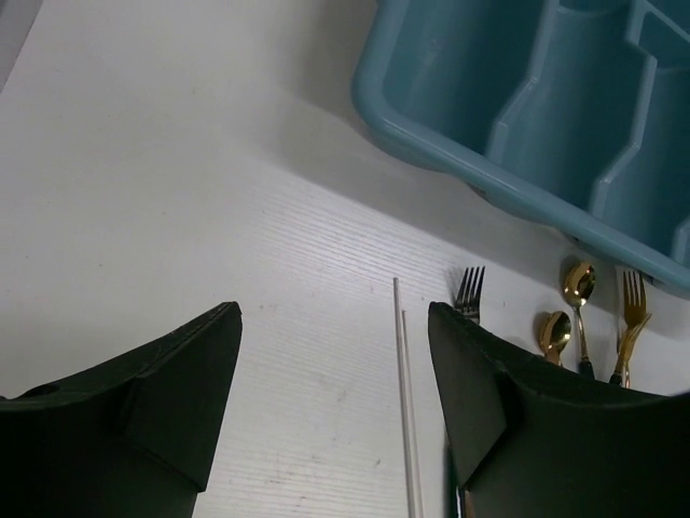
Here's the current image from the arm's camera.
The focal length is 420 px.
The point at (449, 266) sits 14.9 in from the camera.
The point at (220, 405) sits 5.0 in from the camera.
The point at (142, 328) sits 11.1 in from the camera.
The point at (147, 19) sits 11.6 in from the camera.
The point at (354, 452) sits 13.2 in from the camera.
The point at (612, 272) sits 18.0 in from the camera.
